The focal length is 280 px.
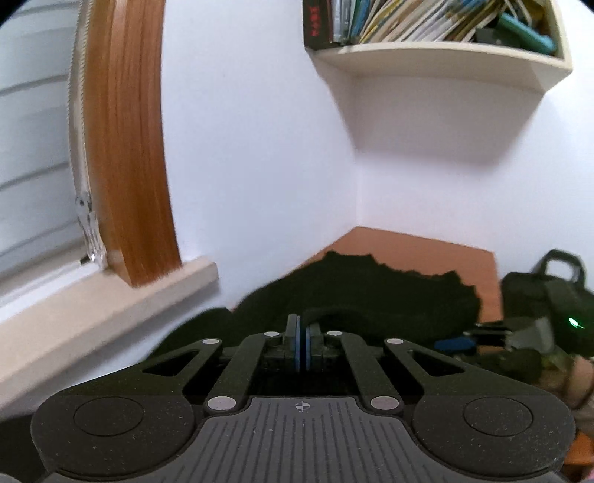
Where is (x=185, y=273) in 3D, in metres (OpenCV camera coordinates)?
(-0.142, 0.031, 0.317)

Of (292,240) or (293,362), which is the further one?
(292,240)

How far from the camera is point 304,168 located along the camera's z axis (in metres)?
0.55

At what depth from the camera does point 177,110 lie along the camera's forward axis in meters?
0.29

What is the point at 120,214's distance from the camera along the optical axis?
0.826 ft

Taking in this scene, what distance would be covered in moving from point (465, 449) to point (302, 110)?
0.56 meters

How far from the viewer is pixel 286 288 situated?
0.46 metres

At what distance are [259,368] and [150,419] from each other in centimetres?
3.7

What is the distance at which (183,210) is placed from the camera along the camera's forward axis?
0.33 m

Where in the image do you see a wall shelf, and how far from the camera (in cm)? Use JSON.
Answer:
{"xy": [427, 55], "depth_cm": 40.7}

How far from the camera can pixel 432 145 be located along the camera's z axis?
62.4 cm

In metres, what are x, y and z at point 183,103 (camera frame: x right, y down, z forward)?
(-0.152, -0.185, 0.297)

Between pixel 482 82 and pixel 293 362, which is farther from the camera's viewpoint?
pixel 482 82

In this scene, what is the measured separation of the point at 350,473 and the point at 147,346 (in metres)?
0.35

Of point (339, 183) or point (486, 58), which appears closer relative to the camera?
point (486, 58)

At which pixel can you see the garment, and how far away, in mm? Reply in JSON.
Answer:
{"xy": [371, 297], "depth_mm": 443}

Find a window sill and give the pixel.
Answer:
[111,297]

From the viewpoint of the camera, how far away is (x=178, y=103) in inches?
11.45

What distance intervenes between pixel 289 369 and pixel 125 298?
255mm

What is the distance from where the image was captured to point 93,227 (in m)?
0.26
